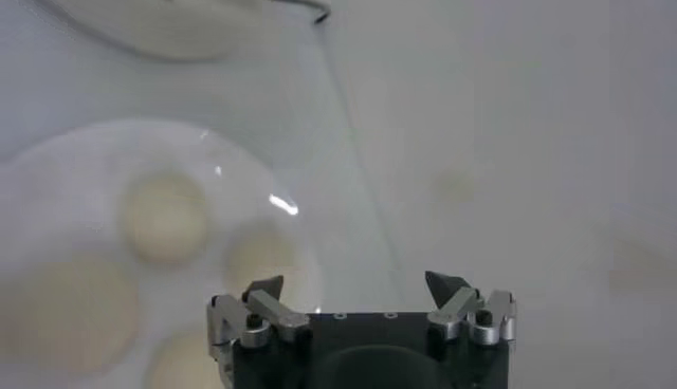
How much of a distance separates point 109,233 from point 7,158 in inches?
3.48

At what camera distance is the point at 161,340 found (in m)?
0.30

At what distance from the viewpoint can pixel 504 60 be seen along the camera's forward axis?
0.45 m

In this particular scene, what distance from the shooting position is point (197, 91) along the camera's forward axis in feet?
1.32

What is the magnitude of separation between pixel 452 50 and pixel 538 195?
0.23 m

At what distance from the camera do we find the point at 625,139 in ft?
1.27

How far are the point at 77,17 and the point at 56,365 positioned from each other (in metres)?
0.30

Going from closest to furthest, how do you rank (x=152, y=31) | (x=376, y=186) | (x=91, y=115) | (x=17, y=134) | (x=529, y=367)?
(x=17, y=134)
(x=91, y=115)
(x=152, y=31)
(x=529, y=367)
(x=376, y=186)

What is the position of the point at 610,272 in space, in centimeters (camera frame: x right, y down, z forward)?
(32.3, 8.5, 41.2)

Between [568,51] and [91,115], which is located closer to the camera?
[91,115]

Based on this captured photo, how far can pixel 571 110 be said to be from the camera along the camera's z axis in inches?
16.31

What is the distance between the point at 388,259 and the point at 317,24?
435mm

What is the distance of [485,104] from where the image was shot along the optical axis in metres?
0.47

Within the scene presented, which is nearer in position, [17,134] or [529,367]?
[17,134]

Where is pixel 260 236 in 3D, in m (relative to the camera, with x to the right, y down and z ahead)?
(-0.092, 0.040, 0.398)

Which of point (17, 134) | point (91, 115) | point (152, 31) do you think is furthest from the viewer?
point (152, 31)

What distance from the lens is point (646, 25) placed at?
365 millimetres

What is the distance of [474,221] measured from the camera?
504 millimetres

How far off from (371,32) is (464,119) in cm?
21.6

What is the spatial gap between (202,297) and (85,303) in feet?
0.31

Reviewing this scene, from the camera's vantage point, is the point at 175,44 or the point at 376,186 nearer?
the point at 175,44

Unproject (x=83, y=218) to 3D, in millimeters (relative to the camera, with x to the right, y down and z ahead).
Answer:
(-208, 14, 278)

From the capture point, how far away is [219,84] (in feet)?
1.41
